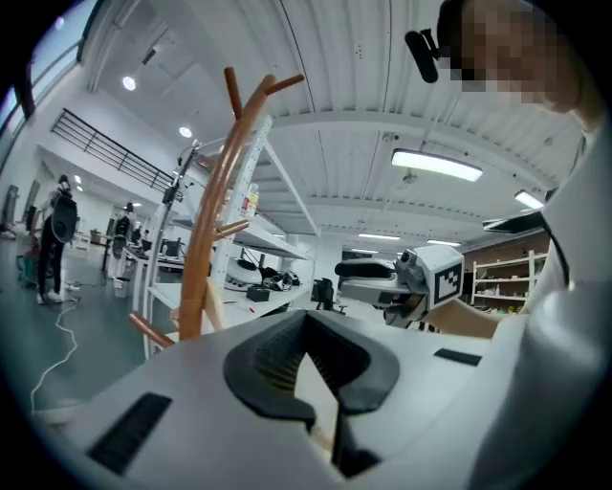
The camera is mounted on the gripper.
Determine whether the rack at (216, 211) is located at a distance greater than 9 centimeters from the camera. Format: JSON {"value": true}
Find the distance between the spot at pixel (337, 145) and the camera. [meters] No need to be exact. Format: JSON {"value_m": 1.77}
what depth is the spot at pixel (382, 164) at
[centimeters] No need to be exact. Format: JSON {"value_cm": 190}
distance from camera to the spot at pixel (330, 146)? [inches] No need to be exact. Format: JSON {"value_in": 71}
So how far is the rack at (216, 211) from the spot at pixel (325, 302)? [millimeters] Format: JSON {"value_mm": 2981}
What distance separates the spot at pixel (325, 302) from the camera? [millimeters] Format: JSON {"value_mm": 2817}
